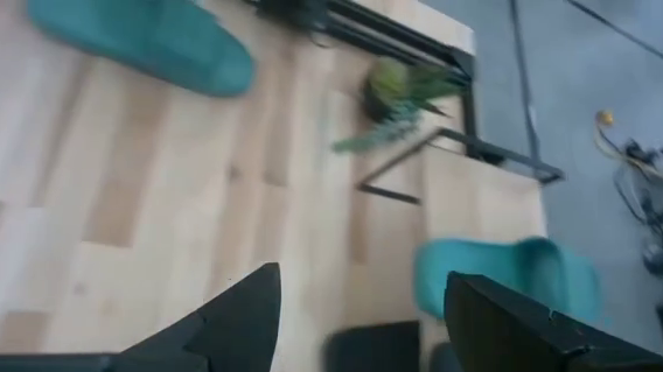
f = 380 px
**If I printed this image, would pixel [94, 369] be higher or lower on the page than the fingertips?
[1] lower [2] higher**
1

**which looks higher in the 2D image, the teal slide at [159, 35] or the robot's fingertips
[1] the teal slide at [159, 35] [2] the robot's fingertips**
1

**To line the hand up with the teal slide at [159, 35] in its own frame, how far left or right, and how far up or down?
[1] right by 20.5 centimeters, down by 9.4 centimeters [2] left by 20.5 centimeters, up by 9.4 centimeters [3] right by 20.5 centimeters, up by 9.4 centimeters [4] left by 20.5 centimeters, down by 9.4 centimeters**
2

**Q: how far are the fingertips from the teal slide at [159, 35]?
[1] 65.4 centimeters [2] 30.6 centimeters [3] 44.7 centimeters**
3

